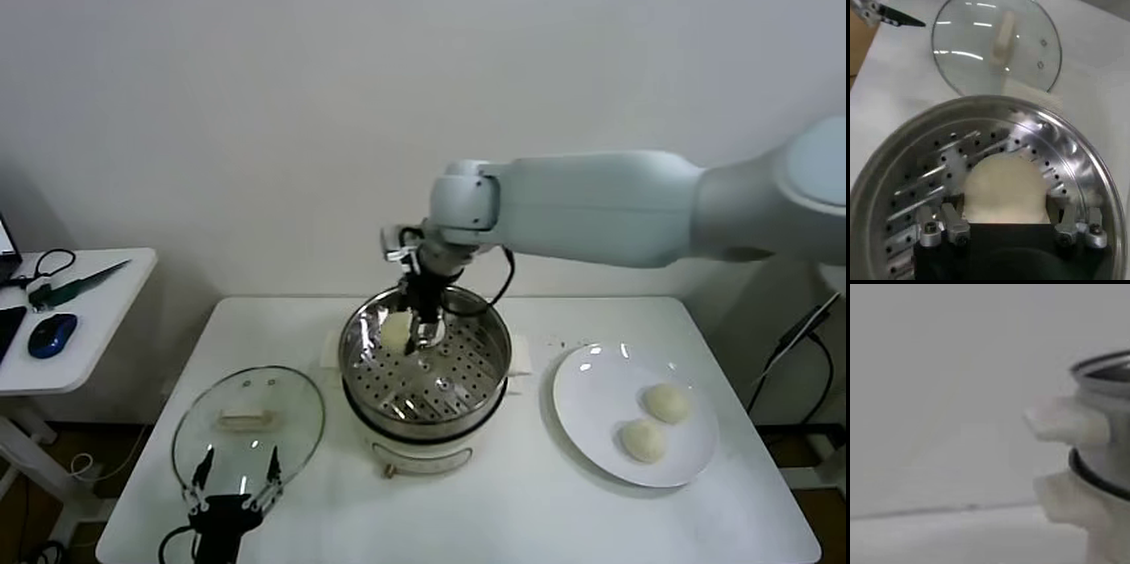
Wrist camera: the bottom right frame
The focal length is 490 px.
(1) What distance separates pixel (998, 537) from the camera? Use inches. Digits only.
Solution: 24.6
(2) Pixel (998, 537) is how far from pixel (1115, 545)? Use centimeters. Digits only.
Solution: 28.6
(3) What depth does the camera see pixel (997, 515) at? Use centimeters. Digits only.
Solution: 68.9
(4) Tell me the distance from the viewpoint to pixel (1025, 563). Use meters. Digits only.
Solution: 0.561
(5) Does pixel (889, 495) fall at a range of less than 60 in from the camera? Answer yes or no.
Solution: Yes
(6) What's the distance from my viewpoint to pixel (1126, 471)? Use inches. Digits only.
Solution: 13.1
